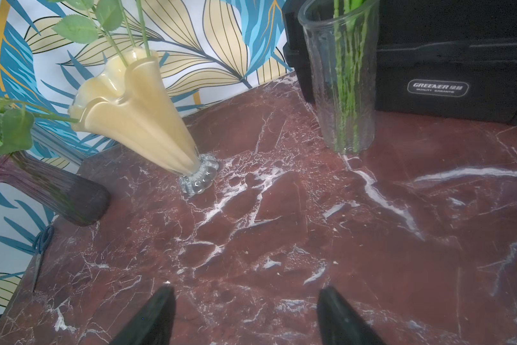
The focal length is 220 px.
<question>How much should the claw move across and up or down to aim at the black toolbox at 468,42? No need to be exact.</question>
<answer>Right by 9 in and up by 4 in.</answer>
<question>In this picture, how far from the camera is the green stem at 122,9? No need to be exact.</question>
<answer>12 in.</answer>
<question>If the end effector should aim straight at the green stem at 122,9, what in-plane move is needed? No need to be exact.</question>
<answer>Left by 7 in and up by 6 in.</answer>
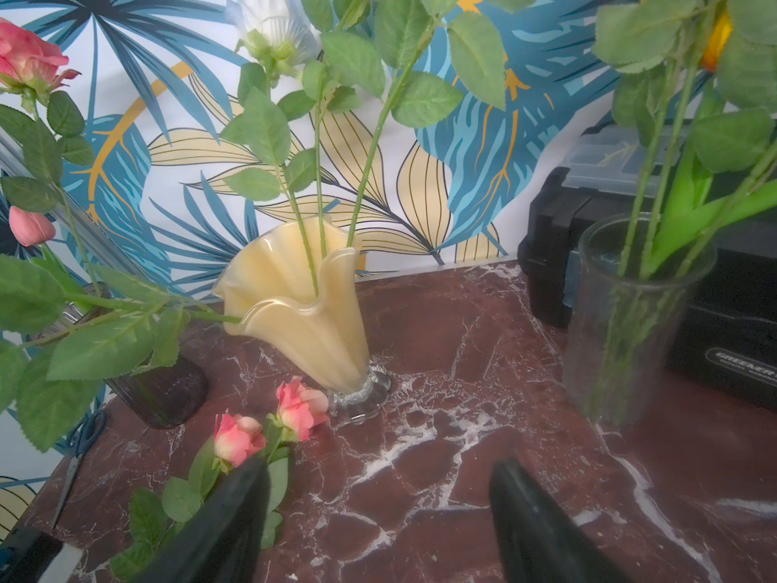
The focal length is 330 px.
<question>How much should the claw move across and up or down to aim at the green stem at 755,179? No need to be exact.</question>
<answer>Right by 9 in and up by 2 in.</answer>
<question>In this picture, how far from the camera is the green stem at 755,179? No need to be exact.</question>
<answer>8 in.</answer>
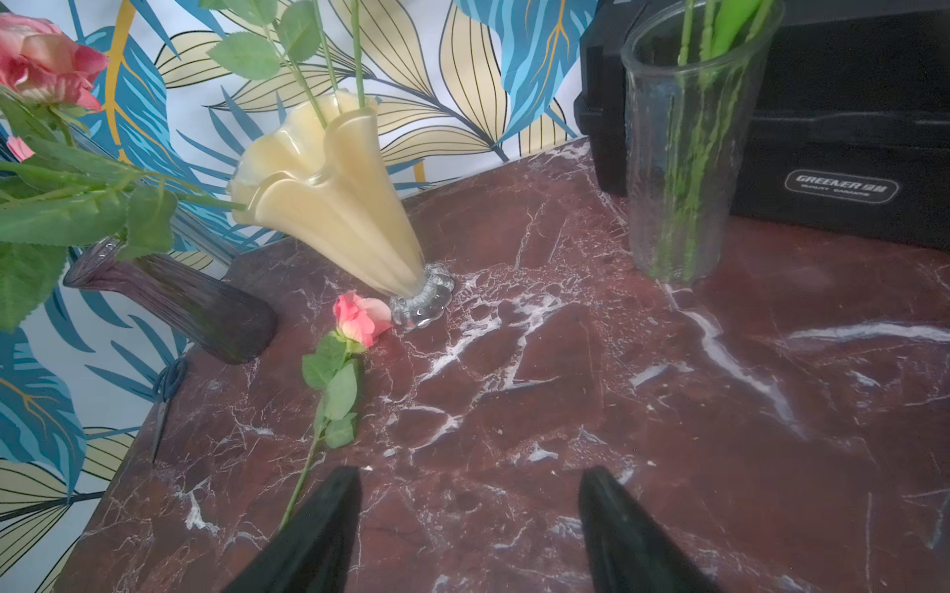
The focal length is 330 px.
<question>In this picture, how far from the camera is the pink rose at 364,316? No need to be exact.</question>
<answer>16 in.</answer>
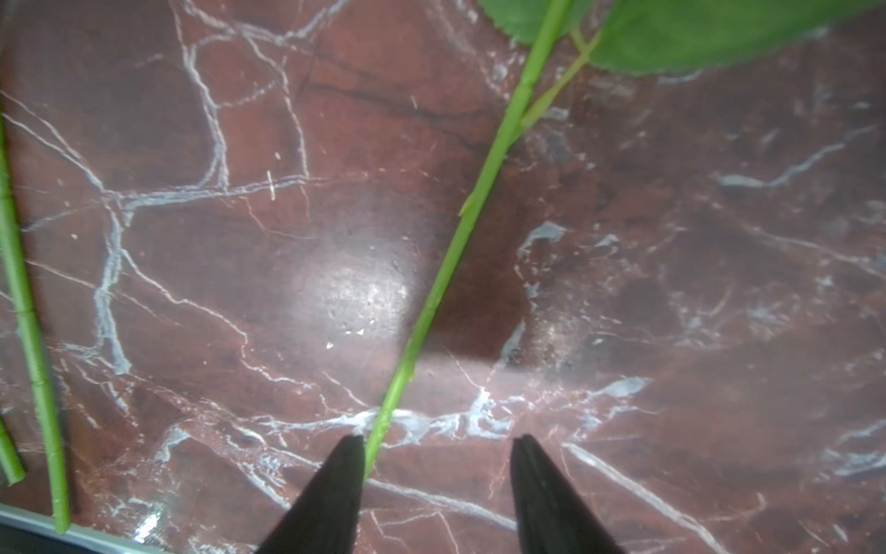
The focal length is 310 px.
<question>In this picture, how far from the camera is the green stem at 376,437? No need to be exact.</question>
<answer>5 in.</answer>
